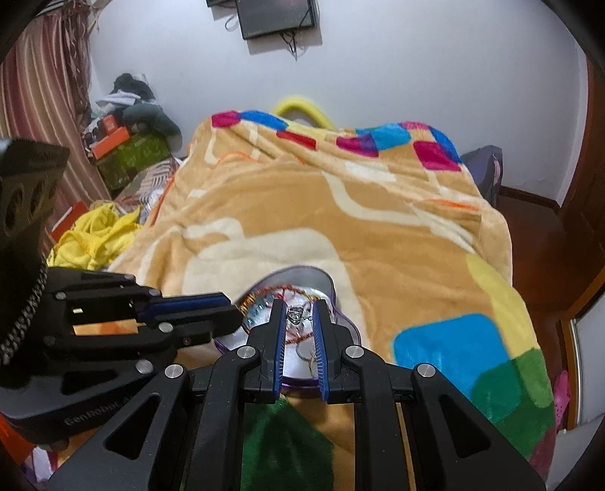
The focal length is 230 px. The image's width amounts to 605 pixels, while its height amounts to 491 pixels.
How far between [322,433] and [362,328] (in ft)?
0.292

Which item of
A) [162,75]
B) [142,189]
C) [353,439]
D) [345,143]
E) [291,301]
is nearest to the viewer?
[353,439]

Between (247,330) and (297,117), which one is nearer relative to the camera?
(247,330)

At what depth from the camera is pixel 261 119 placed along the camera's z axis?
1.962 ft

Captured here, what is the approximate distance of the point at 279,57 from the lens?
0.964 meters

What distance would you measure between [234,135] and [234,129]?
0.019 meters

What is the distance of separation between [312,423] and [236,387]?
9.6 cm

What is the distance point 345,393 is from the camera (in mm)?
65

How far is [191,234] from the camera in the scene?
0.286 meters

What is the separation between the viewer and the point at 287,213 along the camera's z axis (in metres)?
0.267

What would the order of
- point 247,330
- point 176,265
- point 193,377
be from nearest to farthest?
point 193,377, point 247,330, point 176,265

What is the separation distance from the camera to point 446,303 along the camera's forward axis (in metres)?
0.168

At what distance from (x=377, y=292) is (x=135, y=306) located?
7.24 inches

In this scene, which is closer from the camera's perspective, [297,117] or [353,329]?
[353,329]

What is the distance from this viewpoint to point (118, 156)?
1122 millimetres

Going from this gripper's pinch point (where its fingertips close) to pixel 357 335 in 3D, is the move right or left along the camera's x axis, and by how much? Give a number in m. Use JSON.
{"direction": "right", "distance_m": 0.041}

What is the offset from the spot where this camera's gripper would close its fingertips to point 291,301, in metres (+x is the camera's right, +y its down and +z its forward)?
(-0.003, 0.005, 0.054)

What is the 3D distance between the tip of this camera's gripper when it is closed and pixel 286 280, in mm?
64

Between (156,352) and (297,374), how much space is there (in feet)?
0.278

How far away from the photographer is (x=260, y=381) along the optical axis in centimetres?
6.9

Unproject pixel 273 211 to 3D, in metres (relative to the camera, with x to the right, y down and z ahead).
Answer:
(-0.025, -0.045, 0.271)

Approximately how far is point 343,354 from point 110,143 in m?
1.698

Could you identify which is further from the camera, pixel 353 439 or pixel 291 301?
pixel 291 301

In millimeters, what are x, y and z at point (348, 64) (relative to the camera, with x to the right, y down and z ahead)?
(287, -983, 918)

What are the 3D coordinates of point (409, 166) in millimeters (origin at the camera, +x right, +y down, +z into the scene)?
(277, -200, 486)

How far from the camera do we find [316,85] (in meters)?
1.057

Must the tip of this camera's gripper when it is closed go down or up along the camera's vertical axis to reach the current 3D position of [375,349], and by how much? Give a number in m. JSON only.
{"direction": "down", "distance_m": 0.040}
